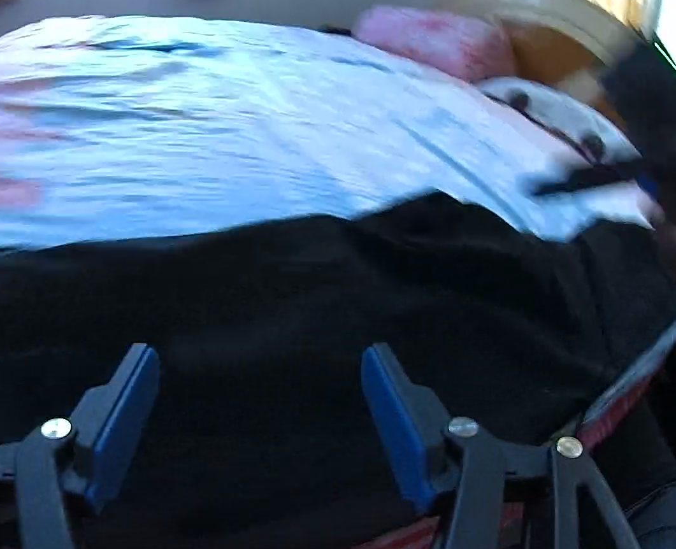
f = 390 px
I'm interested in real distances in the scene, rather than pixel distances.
The vector from the point at [11, 153] to the point at [413, 279] has a length of 0.357 m.
A straight line from the point at [9, 171] to the point at [461, 137] would be 0.641 m long.
The depth at the point at [11, 153] is 0.247 m.
